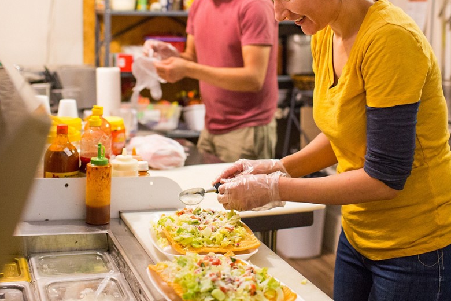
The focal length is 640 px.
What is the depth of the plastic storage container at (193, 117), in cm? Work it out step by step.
Endpoints: (193, 104), (193, 130)
Actual size ~ 18.3 cm
Size in pixels = 130 - 104 = 26 px
Distance from the camera = focal length * actual size / size in pixels = 640 * 18.3 / 26 = 450.5 cm
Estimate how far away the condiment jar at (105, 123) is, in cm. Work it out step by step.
Endpoints: (95, 104), (108, 136)
Actual size ~ 12.4 cm
Size in pixels = sqrt((108 - 95)**2 + (136 - 104)**2) = 35 px
Distance from the camera = focal length * actual size / size in pixels = 640 * 12.4 / 35 = 226.7 cm
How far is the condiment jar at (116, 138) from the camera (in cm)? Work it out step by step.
Endpoints: (113, 115), (120, 154)
Actual size ~ 15.2 cm
Size in pixels = sqrt((120 - 113)**2 + (154 - 115)**2) = 40 px
Distance from the camera = focal length * actual size / size in pixels = 640 * 15.2 / 40 = 243.2 cm
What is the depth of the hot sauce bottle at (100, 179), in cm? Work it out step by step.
Endpoints: (99, 142), (97, 225)
Actual size ~ 23.9 cm
Size in pixels = sqrt((99 - 97)**2 + (225 - 142)**2) = 83 px
Distance from the camera = focal length * actual size / size in pixels = 640 * 23.9 / 83 = 184.3 cm
